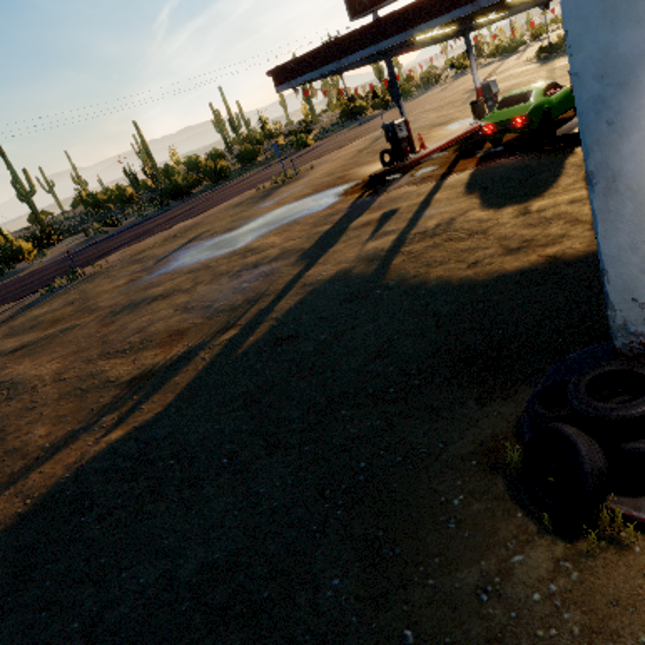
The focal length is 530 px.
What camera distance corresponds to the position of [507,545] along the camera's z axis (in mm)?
3784

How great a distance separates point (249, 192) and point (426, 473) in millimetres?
25406

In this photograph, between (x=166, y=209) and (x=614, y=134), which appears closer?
(x=614, y=134)

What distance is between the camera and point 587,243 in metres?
7.98

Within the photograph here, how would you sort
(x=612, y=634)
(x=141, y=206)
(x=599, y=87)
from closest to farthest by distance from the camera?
(x=612, y=634)
(x=599, y=87)
(x=141, y=206)

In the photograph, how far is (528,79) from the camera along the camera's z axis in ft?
114

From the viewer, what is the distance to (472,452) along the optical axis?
15.7 feet

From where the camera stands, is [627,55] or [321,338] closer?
[627,55]

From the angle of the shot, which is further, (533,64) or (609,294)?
(533,64)

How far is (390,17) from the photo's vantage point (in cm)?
1544

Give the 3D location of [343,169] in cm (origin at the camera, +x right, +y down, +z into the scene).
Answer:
(105, -724, 2532)

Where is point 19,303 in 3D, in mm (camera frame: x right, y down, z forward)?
(-11536, -742, 21328)

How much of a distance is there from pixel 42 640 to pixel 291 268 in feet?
30.0

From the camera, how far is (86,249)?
98.3 feet

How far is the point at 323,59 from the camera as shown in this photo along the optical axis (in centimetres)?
1780

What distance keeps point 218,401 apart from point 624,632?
592 cm

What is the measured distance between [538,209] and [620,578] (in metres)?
8.40

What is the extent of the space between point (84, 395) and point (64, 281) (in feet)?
45.8

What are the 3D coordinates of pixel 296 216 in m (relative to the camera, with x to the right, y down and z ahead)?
(-0.85, -3.71, 18.81)

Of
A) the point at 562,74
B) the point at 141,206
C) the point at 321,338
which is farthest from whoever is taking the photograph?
the point at 141,206

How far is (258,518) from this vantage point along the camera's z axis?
5.19m

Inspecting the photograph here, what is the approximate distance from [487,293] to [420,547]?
4.55 m

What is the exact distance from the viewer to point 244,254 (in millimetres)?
16006
